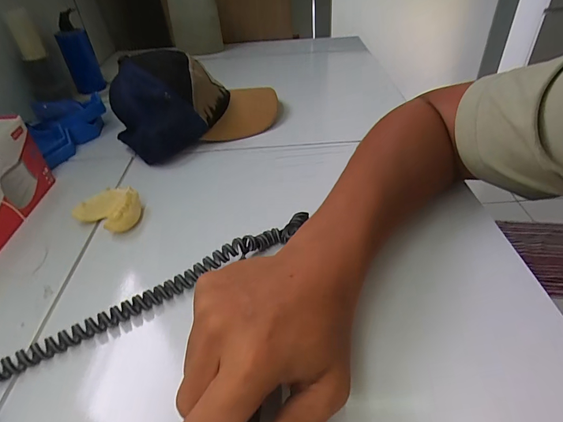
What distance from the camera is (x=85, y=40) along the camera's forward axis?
0.62m

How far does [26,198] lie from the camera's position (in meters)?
0.39

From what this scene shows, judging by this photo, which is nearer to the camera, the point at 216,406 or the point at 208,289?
the point at 216,406

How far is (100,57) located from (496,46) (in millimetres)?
1904

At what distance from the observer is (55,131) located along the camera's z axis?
49.8 cm

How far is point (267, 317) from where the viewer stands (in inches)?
7.69

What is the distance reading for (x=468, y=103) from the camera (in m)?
0.33

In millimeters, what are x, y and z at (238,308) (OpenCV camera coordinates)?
(-24, 54, 201)

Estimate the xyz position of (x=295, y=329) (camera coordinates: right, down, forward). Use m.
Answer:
(0.007, 0.064, 0.196)

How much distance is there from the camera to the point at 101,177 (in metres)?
0.52

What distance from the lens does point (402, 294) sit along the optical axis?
0.30 m

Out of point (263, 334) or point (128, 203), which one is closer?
point (263, 334)

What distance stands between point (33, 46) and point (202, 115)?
291mm

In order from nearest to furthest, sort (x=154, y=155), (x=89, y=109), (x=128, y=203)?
1. (x=128, y=203)
2. (x=154, y=155)
3. (x=89, y=109)

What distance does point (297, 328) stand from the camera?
0.646ft

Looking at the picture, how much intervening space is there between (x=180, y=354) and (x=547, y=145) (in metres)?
0.33

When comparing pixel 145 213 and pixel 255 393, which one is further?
pixel 145 213

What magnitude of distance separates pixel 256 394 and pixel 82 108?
50.7 cm

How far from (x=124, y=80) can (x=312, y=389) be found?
438 mm

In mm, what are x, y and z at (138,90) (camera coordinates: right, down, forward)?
(-181, -152, 459)

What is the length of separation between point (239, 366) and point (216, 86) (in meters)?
0.43

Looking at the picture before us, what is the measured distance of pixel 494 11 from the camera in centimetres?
179.6

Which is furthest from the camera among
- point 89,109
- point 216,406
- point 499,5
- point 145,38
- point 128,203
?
point 499,5
